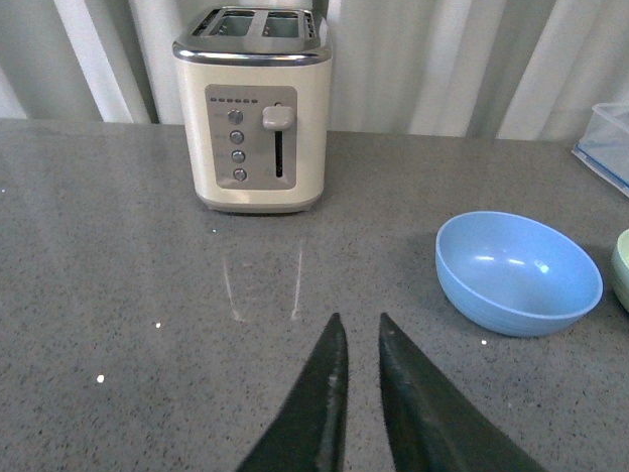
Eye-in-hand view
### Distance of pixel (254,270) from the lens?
Roughly 0.432 m.

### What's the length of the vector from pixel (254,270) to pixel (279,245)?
About 0.051 m, straight-line.

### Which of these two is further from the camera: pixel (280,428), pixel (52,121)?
Farther: pixel (52,121)

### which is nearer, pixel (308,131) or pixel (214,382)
pixel (214,382)

